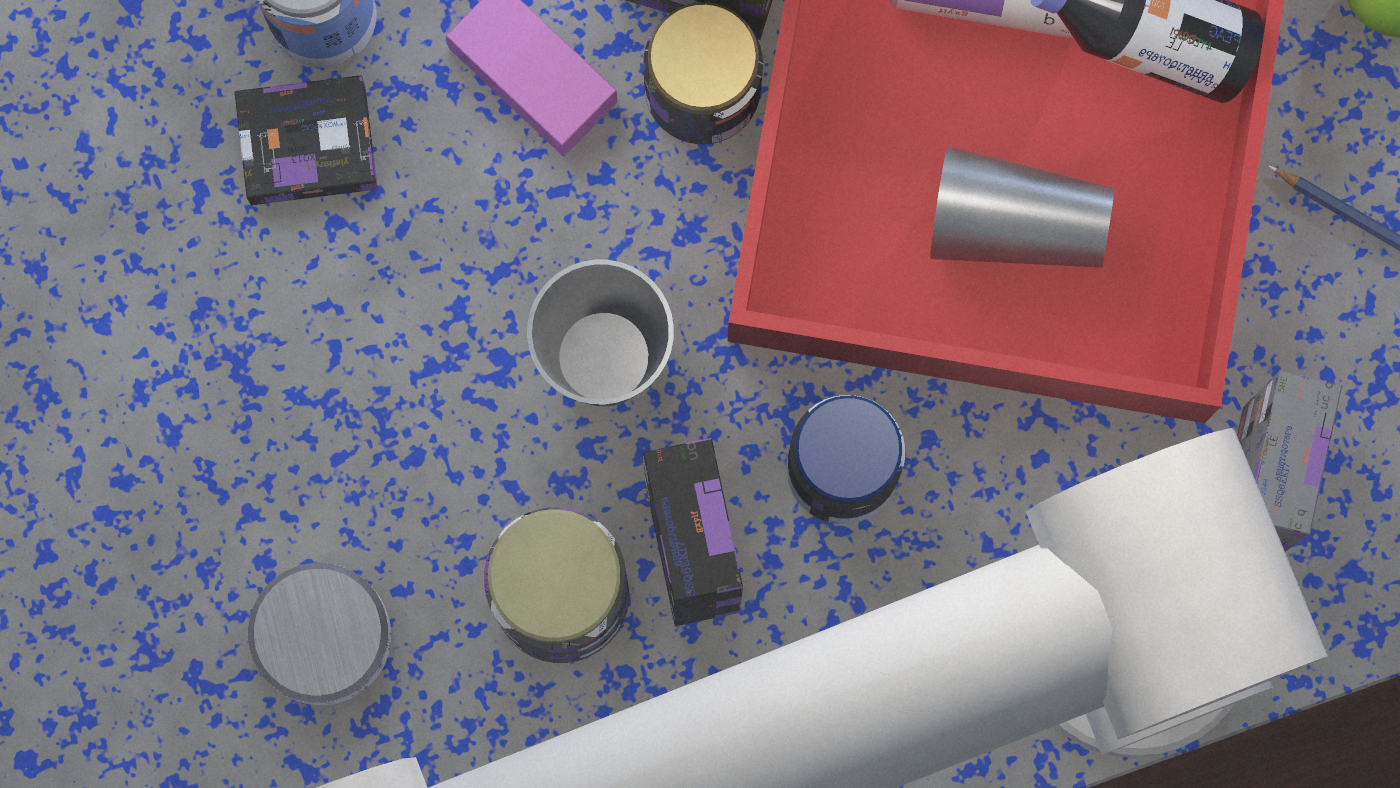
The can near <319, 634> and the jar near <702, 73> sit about 0.4 m from each other.
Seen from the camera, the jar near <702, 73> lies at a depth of 2.4 m.
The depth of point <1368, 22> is 2.5 m.
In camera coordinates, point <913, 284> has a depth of 2.5 m.
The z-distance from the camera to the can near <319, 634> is 2.4 m.
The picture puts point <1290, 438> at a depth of 2.3 m.
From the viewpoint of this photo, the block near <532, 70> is 2.5 m away.
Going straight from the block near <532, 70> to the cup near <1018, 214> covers 0.3 m.
